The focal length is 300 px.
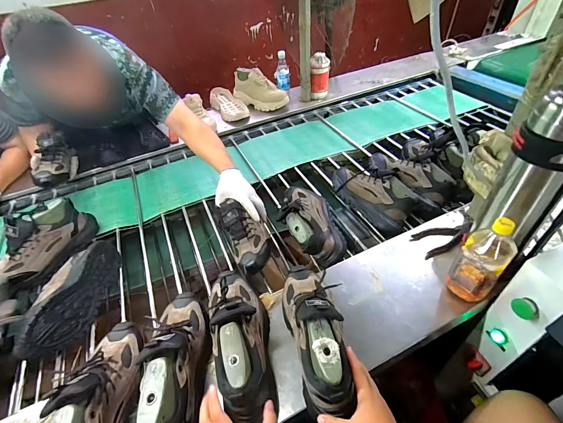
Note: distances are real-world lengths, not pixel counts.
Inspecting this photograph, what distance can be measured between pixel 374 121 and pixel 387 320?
104.6 cm

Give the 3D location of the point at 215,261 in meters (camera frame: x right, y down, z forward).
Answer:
(-0.286, 0.214, 1.296)

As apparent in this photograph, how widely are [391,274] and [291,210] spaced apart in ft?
0.978

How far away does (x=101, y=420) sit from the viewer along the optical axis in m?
0.465

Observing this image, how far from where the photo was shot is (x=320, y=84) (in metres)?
1.524

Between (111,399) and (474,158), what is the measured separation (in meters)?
0.890

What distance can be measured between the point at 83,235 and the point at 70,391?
2.065ft

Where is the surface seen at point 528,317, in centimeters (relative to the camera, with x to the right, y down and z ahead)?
(47.7, 20.4, 58.0)

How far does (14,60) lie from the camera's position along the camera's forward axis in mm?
802

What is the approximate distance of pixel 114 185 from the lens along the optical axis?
121.0 cm

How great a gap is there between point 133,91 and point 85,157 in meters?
0.553

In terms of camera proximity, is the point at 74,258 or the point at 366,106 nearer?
the point at 74,258

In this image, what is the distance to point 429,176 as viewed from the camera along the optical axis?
3.058ft

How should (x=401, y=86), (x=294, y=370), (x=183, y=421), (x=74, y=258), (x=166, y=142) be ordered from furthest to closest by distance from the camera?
(x=401, y=86), (x=166, y=142), (x=74, y=258), (x=294, y=370), (x=183, y=421)

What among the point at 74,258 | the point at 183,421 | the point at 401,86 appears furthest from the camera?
the point at 401,86

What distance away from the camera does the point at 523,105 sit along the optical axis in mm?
637

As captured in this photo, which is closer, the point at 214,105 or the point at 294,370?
the point at 294,370

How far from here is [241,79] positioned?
1516 millimetres

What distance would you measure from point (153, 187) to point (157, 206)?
143 millimetres

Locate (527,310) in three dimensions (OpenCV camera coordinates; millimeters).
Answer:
(471, 189, 576)

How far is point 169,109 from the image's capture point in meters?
1.011

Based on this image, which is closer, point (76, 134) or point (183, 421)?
point (183, 421)

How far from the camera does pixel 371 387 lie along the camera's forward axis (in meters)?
0.480
